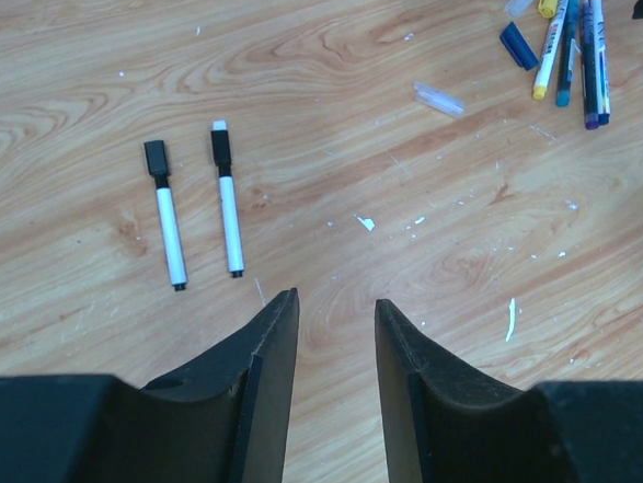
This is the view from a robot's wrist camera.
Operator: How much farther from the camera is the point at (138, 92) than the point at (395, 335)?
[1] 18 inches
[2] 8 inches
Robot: 2
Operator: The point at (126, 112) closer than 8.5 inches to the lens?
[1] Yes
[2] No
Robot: 2
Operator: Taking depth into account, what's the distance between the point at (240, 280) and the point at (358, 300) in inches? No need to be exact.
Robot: 3 inches.
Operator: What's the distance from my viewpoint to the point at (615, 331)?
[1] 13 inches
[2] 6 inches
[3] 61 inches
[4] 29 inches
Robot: 1
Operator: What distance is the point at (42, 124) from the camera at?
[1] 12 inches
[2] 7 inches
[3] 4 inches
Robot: 1
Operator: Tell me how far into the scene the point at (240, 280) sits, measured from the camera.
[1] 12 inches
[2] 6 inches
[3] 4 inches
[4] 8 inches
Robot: 1
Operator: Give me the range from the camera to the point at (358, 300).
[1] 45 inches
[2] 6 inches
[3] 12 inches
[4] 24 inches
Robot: 3
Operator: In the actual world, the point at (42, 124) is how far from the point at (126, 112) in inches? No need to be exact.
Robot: 2 inches.
